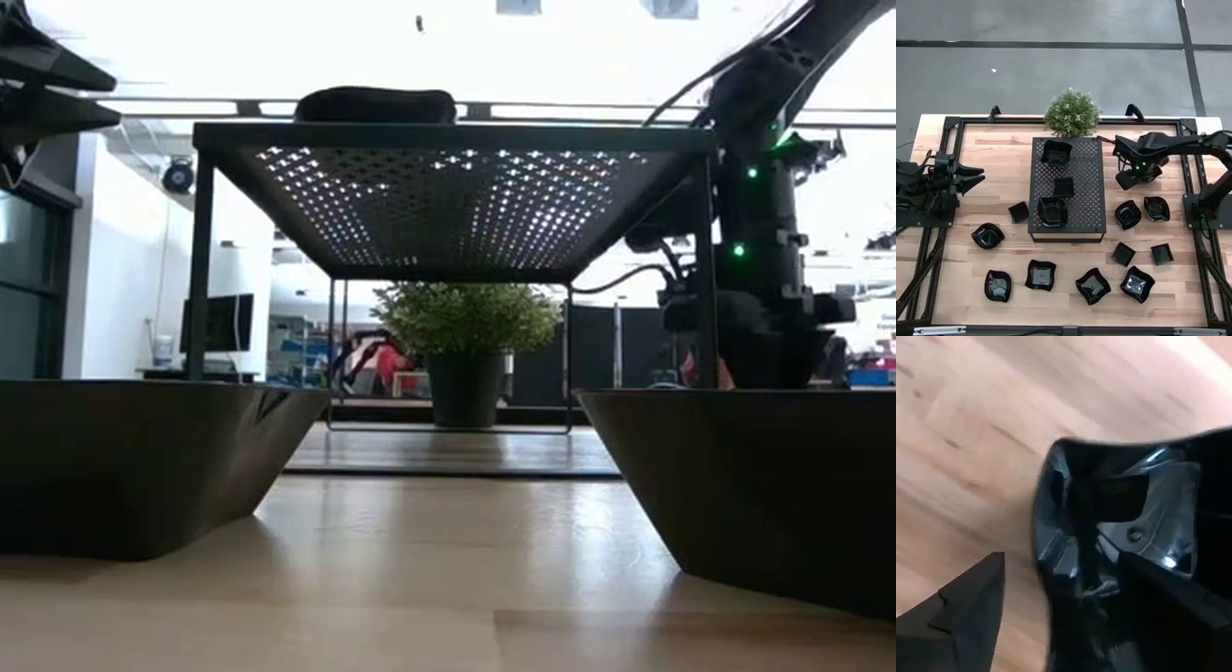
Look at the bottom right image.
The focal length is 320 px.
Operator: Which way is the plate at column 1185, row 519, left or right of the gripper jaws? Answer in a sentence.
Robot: The side of the gripper that the plate at column 1185, row 519 is on is the right.
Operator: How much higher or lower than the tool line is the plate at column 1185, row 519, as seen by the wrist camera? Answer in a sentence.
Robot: From the hand camera's perspective, the plate at column 1185, row 519 is offset from the gripper centerline by 10 mm up.
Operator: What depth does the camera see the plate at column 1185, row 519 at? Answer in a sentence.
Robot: The distance between the lens and the plate at column 1185, row 519 is 121 mm.
